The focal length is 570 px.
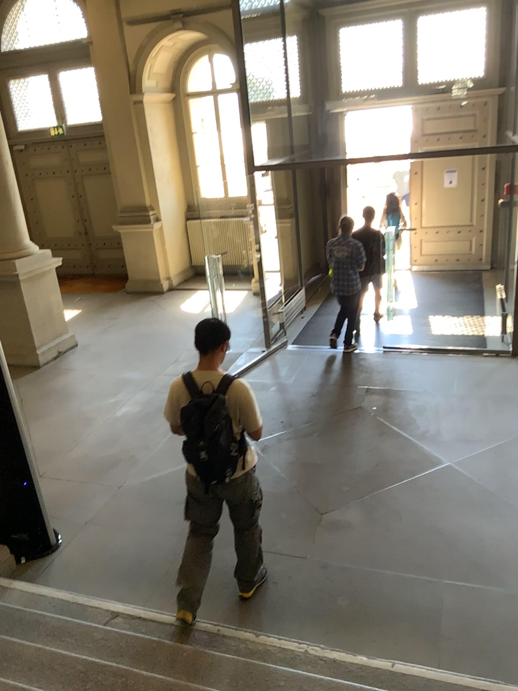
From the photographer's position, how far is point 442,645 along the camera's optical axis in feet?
10.3

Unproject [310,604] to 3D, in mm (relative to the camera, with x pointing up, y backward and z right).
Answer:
(-1632, -3512, 321)

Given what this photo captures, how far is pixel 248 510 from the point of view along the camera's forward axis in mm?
3463

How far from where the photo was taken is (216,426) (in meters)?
2.97

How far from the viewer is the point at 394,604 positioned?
3457 millimetres

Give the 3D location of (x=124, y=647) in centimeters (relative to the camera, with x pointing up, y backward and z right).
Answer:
(-160, -295, -69)

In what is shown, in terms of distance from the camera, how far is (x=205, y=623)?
10.8 ft

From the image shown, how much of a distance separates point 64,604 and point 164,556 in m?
0.84

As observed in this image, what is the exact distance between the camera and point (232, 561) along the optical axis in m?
3.95

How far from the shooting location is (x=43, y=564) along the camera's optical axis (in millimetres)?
4004

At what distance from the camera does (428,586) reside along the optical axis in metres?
3.57

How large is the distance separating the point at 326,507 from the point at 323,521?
16 cm

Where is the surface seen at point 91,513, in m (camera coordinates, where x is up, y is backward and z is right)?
(-1.39, -4.55, -1.32)

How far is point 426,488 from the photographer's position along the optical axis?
4.46 m
